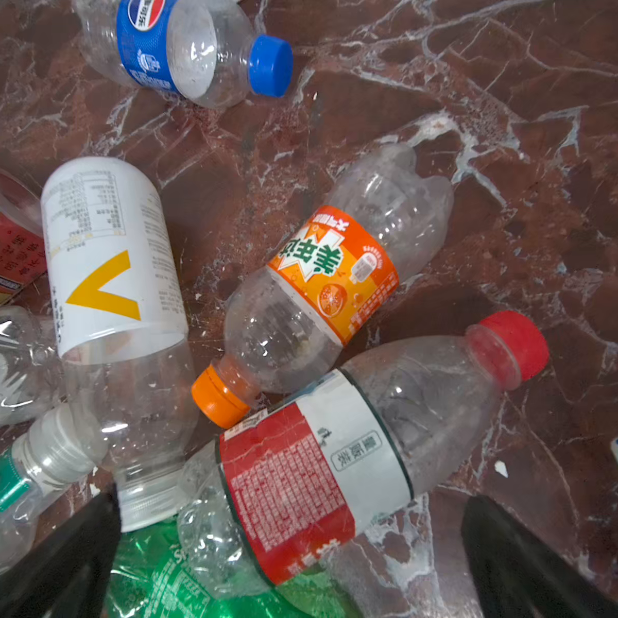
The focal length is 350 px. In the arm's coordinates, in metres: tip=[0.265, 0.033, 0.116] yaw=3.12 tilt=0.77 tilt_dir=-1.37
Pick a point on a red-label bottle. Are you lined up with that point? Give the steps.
Red-label bottle: at (319, 470)
Going straight down, the gripper lands at: (304, 483)
Error right in the picture ~ 0.005 m
Error up in the picture ~ 0.005 m
Picture right, in the arm's axes = (cos(yaw), sin(yaw)) = (cos(3.12), sin(3.12)) = (-1.000, 0.022)
Picture up, in the arm's axes = (-sin(yaw), cos(yaw)) = (-0.022, -1.000)
Move = error right * picture right + error up * picture up = 0.005 * (-1.000, 0.022) + 0.005 * (-0.022, -1.000) = (-0.005, -0.005) m
Target = tip + move = (0.265, 0.033) + (-0.005, -0.005) = (0.260, 0.028) m
Length of the move = sqrt((-0.005)**2 + (-0.005)**2) = 0.007 m
Lined up (within 0.02 m)? 0.007 < 0.02, so yes
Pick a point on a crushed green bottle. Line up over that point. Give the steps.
Crushed green bottle: at (179, 583)
Going straight down, the gripper lands at: (304, 483)
Error right in the picture ~ -0.060 m
Error up in the picture ~ -0.043 m
Picture right, in the arm's axes = (cos(yaw), sin(yaw)) = (cos(3.12), sin(3.12)) = (-1.000, 0.022)
Picture up, in the arm's axes = (-sin(yaw), cos(yaw)) = (-0.022, -1.000)
Move = error right * picture right + error up * picture up = -0.060 * (-1.000, 0.022) + (-0.043) * (-0.022, -1.000) = (0.061, 0.042) m
Target = tip + move = (0.265, 0.033) + (0.061, 0.042) = (0.326, 0.075) m
Length of the move = sqrt(0.061**2 + 0.042**2) = 0.074 m
Lined up before moving (within 0.02 m)? 0.074 >= 0.02, so no
